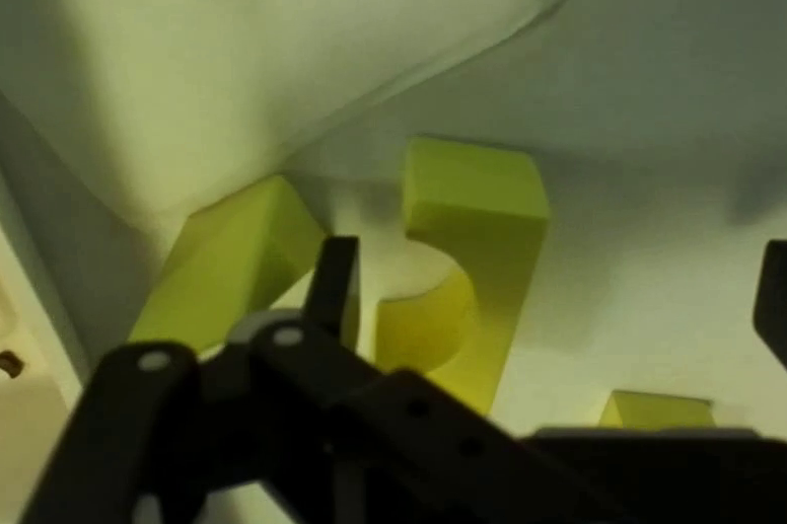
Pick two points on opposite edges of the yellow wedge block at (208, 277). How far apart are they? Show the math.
Actual size ≈ 5.1 cm
Edge pixels: (129, 338), (305, 204)
Apparent size = √((305 - 129)² + (338 - 204)²) = 221 px
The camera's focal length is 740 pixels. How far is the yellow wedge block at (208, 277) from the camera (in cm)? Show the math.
Depth = focal length · actual size / apparent size = 740 · 5.1 / 221 = 17.1 cm
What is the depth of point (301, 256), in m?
0.170
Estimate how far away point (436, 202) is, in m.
0.152
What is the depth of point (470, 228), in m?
0.154
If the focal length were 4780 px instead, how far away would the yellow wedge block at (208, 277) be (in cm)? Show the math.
Depth = focal length · actual size / apparent size = 4780 · 5.1 / 221 = 110.3 cm
